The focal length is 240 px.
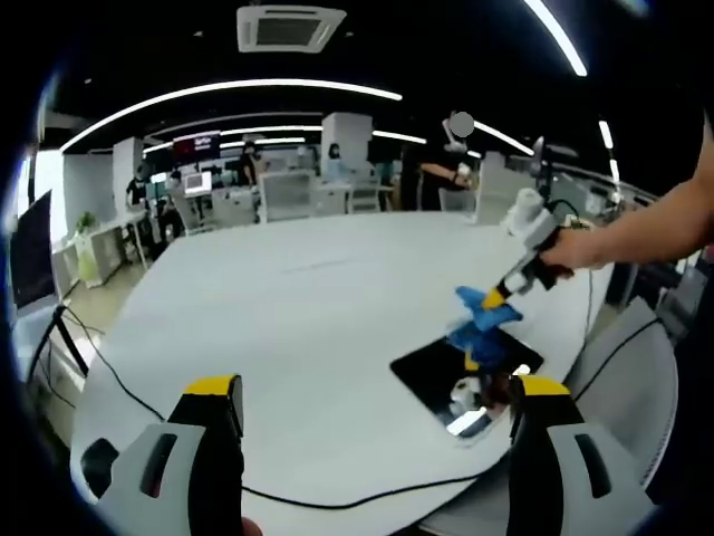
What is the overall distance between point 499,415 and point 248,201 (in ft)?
9.762

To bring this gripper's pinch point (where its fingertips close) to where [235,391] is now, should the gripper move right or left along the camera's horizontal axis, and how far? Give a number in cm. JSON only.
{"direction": "left", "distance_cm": 5.8}

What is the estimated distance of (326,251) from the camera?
738mm

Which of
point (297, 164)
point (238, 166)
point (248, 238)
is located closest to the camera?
point (248, 238)

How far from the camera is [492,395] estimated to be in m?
0.255

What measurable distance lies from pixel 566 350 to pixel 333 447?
0.433 meters

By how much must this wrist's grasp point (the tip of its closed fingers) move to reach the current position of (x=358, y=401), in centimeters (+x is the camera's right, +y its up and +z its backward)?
(-1.1, -10.6, -13.6)

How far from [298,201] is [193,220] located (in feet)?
4.122

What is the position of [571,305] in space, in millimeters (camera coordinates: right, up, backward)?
(552, -88, -468)

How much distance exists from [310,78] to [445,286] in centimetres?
359.3

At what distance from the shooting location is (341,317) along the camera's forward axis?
0.422 metres

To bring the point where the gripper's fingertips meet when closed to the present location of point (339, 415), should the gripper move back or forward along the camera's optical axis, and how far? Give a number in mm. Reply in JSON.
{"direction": "forward", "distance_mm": 115}

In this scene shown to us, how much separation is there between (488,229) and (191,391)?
1376 mm

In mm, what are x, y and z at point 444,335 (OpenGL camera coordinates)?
(127, -106, -381)

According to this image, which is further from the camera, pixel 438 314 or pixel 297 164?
pixel 297 164

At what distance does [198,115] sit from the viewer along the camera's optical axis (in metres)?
2.474

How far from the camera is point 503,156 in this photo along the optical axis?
11.904 feet

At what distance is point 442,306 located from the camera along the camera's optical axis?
1.529ft

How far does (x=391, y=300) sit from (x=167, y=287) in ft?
1.937

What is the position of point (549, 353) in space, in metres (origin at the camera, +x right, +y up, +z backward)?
(0.324, -0.144, -0.319)

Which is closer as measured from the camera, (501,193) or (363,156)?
(501,193)

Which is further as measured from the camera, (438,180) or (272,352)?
(438,180)

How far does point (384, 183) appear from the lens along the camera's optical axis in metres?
3.529

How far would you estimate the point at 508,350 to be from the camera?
0.334 meters

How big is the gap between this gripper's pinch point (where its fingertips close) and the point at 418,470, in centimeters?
16.7

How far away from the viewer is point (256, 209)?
254.6cm

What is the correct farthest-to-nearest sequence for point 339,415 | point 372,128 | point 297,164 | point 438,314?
point 372,128 → point 297,164 → point 438,314 → point 339,415
